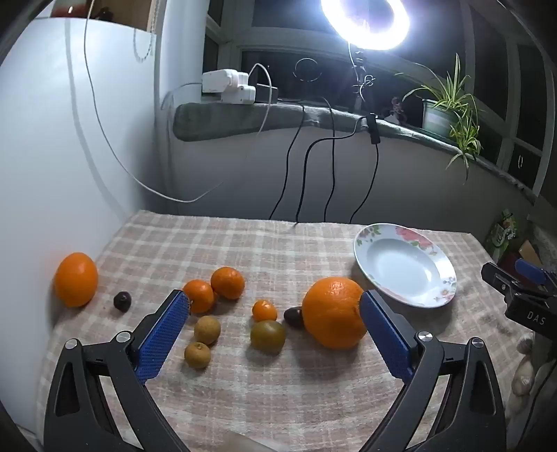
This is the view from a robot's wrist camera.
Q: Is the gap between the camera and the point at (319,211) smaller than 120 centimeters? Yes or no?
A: yes
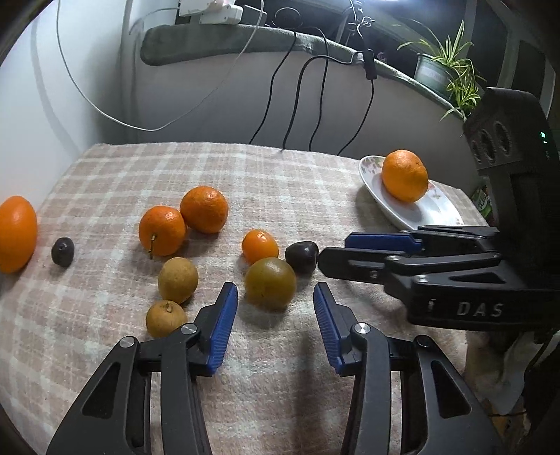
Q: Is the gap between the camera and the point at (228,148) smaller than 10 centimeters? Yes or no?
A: no
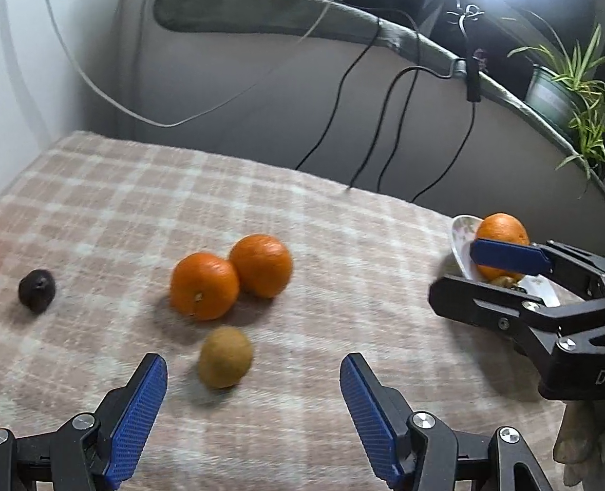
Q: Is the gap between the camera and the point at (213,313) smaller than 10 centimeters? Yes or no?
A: no
